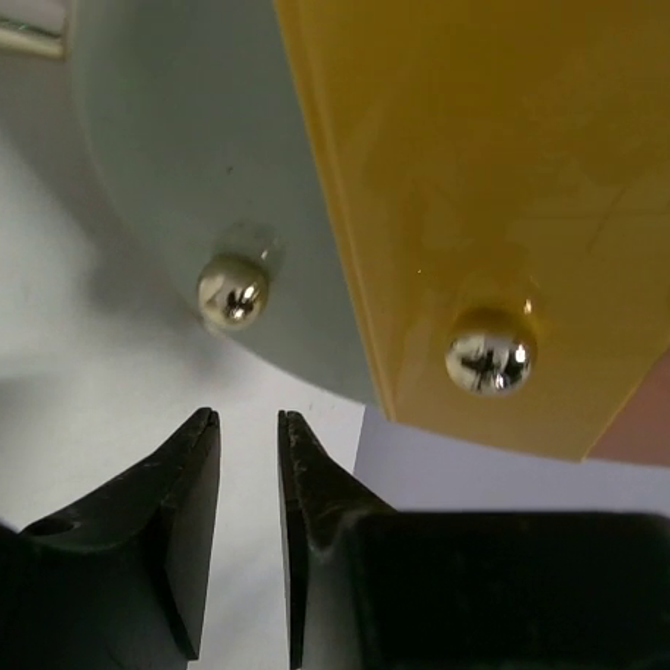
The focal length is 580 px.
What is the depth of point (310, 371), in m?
0.240
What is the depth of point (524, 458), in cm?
63.6
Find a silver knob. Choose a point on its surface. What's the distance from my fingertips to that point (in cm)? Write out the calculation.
Where the fingertips would meet: at (248, 422), depth ≈ 14.9 cm
Silver knob: at (232, 285), depth ≈ 17.2 cm
Forward = object depth - fingertip depth = 17.2 - 14.9 = 2.3 cm
Right of the fingertips ≈ -0.6 cm
Down from the fingertips ≈ -3.8 cm
Total distance = √(forward² + right² + down²) = √(2.3² + (-0.6)² + (-3.8)²) = 4.5 cm
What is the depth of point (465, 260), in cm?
13.0
